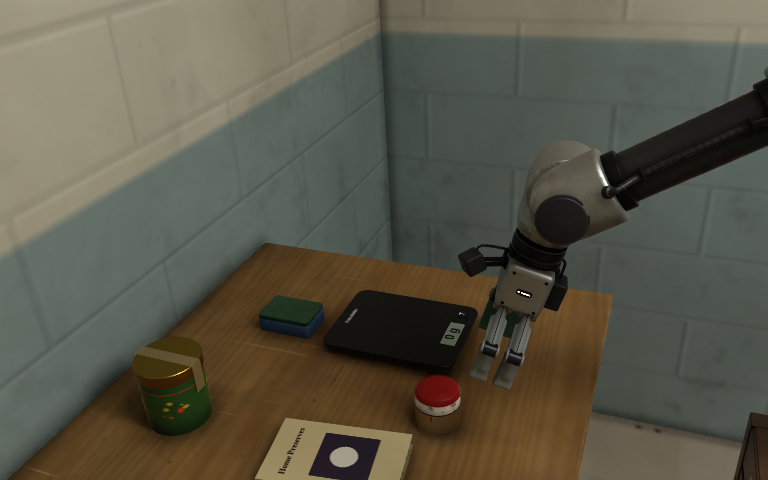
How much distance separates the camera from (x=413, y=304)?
1209 mm

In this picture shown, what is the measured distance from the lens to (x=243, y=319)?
1.228 metres

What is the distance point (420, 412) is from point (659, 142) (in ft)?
1.575

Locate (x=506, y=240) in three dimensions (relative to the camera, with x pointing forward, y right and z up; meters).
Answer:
(2.067, 0.358, -0.001)

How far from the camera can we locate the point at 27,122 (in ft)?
2.915

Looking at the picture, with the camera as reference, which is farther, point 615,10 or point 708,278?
point 708,278

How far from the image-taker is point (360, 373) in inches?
42.58

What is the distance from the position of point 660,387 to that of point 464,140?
0.943 m

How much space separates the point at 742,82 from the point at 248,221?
1.176 metres

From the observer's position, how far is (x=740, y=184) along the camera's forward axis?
175.2cm

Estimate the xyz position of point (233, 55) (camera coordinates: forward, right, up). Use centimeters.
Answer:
(128.6, -27.4, 33.6)

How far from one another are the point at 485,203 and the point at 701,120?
1384 millimetres

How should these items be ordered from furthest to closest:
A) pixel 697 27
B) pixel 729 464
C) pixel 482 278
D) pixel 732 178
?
pixel 729 464
pixel 732 178
pixel 697 27
pixel 482 278

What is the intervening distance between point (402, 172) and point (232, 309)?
3.118ft

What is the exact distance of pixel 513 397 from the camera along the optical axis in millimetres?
1016

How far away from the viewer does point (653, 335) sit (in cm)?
203.3

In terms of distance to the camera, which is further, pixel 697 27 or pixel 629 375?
pixel 629 375

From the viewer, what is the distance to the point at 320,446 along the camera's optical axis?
922 millimetres

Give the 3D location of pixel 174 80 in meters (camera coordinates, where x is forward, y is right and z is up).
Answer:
(1.142, -0.338, 0.258)

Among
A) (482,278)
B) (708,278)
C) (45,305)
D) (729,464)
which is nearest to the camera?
(45,305)

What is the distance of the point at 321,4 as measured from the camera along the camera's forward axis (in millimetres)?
1577

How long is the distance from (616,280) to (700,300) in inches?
8.81

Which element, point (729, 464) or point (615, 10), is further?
point (729, 464)
